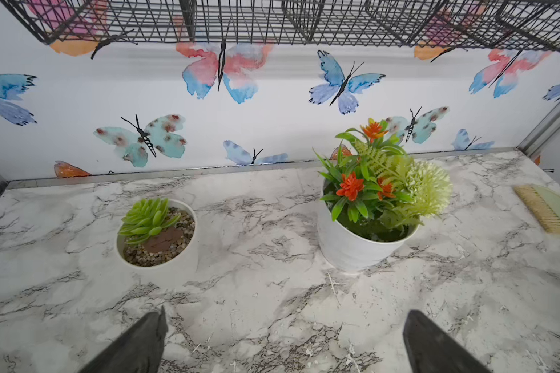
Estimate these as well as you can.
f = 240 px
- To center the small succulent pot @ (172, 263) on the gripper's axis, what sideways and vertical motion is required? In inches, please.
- 4.8 inches left, then 4.5 inches down.
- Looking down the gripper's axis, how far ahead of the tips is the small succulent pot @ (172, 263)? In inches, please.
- 5.8 inches.
